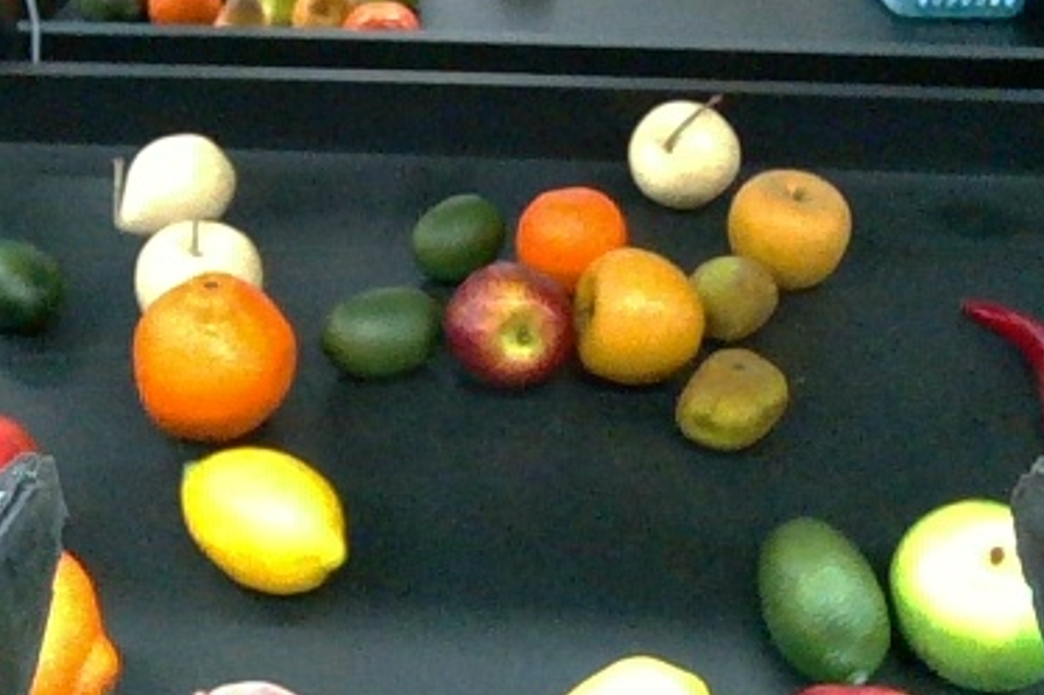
The lemon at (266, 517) would vanish from the frame earliest under a pan in which direction, left or right?
Answer:
right
If this photo were rotated 180 degrees, would the lemon end up left of centre?
Answer:
no
To spot the green fruit at (824, 612) near the beginning of an edge-to-edge sweep of the photo, should the sweep begin at the right or left edge?
Answer:
right
